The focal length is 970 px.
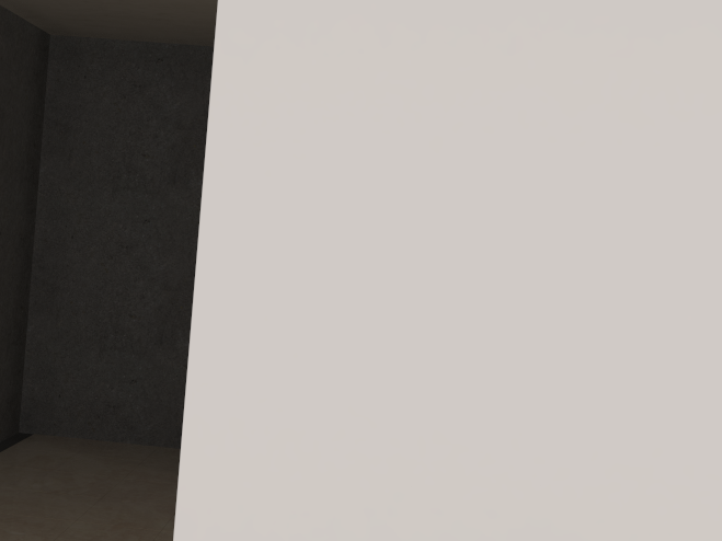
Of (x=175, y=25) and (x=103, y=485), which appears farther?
(x=175, y=25)

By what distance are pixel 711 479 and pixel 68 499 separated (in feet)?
11.4

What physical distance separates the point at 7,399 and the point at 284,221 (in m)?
4.24

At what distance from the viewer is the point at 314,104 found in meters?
2.14

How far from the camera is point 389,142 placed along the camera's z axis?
2.14m

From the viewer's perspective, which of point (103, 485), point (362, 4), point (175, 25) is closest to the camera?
point (362, 4)

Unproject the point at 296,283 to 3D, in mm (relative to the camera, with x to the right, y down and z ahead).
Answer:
(-144, 28, 2155)

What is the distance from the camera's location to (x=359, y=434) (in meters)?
2.16

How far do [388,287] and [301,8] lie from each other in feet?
2.12

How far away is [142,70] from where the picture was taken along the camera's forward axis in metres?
5.94

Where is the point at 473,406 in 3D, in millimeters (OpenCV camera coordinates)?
(247, 299, 2151)

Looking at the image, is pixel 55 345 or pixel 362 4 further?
pixel 55 345

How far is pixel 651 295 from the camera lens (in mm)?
2130

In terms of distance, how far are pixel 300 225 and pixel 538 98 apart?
23.1 inches

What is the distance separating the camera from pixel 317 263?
2152 millimetres

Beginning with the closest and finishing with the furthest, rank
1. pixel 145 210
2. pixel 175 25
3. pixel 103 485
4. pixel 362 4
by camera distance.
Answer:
pixel 362 4 < pixel 103 485 < pixel 175 25 < pixel 145 210

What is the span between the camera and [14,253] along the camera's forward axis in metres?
5.70

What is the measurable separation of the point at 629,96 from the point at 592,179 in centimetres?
19

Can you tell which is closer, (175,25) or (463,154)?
(463,154)

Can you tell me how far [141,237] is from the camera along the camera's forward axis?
597cm

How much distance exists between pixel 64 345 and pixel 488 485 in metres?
4.41

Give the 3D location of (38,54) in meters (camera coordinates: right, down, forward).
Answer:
(-1.95, -1.31, 5.79)

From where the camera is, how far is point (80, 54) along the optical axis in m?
5.95
